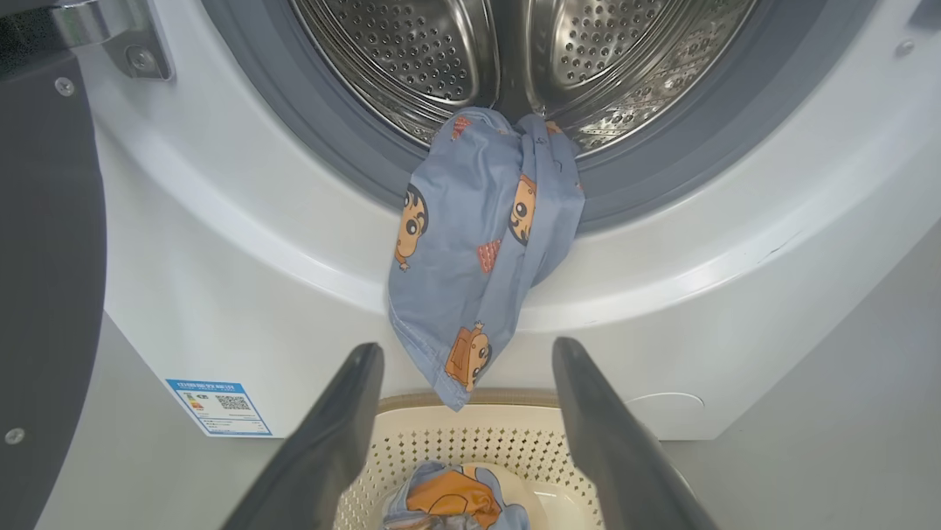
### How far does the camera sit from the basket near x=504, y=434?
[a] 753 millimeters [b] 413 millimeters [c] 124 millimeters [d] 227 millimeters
[b] 413 millimeters

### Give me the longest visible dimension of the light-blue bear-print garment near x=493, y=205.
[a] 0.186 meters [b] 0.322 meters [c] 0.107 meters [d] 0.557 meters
[a] 0.186 meters

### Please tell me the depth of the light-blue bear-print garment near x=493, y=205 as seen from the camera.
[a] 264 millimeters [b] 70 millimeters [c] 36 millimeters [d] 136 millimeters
[a] 264 millimeters

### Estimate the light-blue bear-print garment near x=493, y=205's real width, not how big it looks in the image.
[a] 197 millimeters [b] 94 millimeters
[b] 94 millimeters

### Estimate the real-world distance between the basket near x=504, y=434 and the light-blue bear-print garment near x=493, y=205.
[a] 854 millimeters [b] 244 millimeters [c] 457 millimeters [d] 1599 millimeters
[b] 244 millimeters

